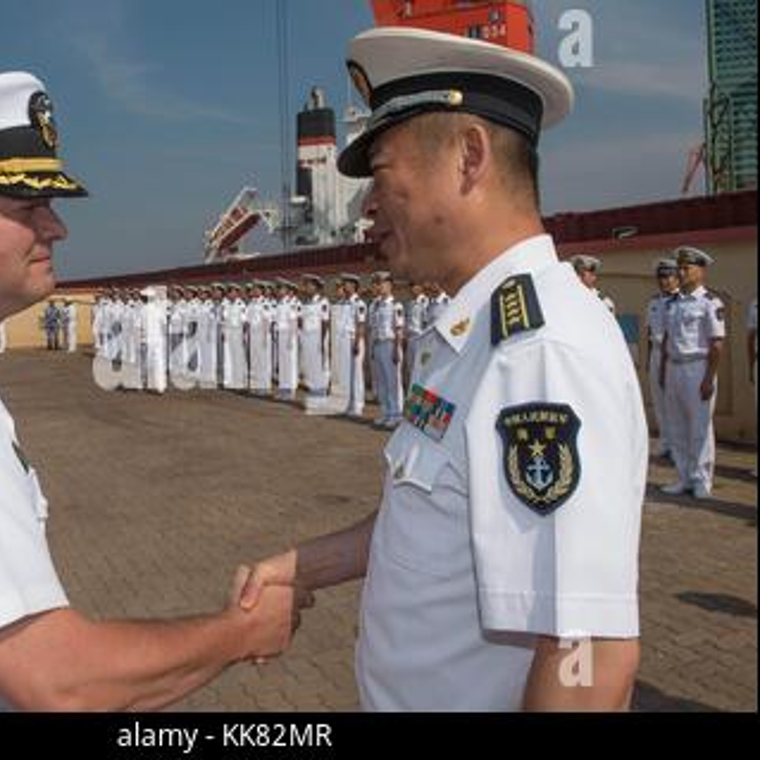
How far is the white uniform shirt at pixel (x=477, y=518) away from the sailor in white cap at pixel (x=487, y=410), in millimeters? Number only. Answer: 164
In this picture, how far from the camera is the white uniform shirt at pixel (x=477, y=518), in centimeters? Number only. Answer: 209.7
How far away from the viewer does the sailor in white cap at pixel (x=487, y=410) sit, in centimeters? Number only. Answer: 212.5
